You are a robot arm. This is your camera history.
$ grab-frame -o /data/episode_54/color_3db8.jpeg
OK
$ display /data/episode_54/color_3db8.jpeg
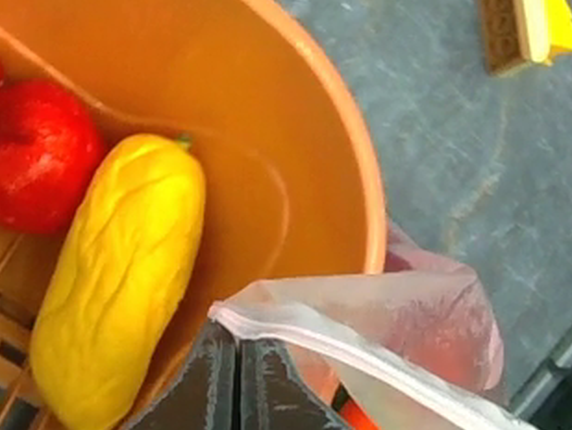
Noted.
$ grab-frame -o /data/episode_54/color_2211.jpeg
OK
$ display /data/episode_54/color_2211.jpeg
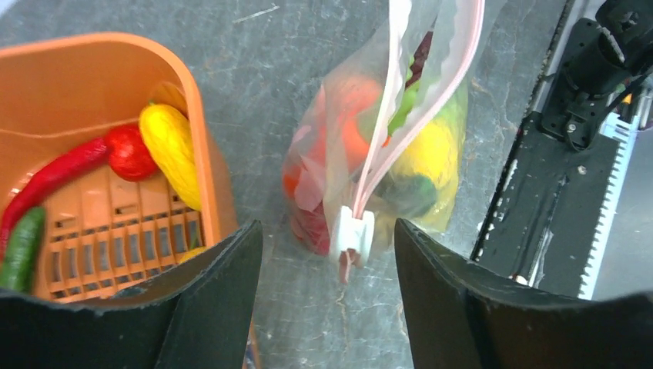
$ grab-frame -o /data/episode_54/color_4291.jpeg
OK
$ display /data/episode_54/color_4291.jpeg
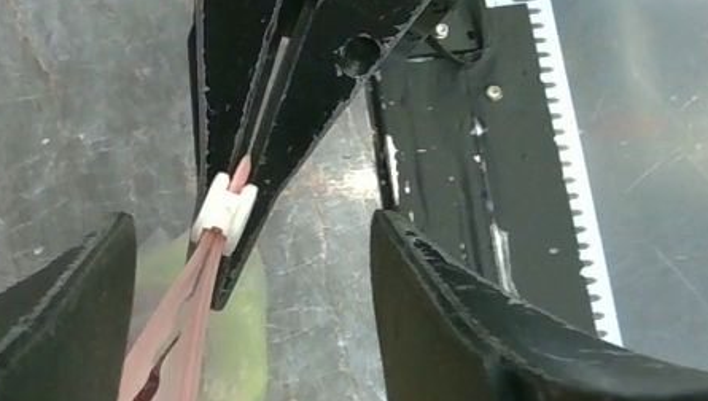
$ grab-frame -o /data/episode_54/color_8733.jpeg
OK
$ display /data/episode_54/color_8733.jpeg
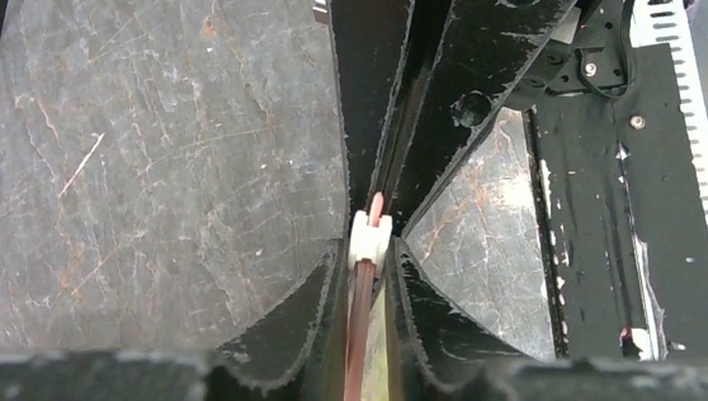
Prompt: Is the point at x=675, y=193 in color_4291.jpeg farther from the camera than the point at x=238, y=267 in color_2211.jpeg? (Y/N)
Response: Y

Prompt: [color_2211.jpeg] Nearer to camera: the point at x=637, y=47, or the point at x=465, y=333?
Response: The point at x=465, y=333

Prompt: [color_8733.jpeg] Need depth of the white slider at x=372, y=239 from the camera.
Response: 5.6 inches

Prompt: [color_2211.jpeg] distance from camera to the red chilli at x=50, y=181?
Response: 13.5 inches

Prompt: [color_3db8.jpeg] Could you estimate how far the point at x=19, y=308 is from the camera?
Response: 13.2 inches

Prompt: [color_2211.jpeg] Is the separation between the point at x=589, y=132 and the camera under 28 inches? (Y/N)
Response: Y

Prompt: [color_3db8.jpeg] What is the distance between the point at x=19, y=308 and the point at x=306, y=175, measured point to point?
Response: 5.6 inches

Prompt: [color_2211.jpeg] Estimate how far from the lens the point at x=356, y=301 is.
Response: 14.1 inches

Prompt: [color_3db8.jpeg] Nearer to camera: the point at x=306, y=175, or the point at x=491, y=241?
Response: The point at x=306, y=175

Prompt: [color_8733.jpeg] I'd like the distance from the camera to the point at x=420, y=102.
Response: 5.0 inches

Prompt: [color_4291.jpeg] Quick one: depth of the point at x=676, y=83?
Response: 19.4 inches

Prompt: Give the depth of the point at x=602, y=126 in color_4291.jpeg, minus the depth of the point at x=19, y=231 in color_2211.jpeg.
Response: 6.0 inches

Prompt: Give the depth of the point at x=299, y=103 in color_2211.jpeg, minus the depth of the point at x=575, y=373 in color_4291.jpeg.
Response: 14.0 inches

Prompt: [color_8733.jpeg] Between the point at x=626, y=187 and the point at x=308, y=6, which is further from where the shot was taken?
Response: The point at x=308, y=6

